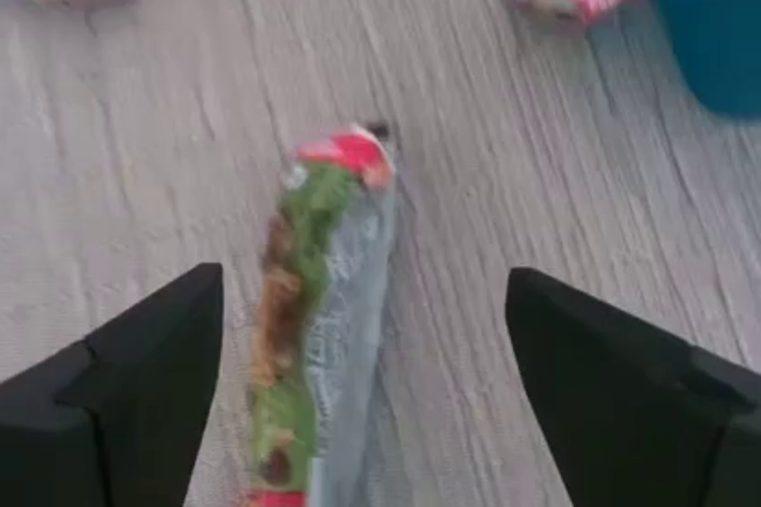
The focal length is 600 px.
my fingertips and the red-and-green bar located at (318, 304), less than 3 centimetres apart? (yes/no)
No.
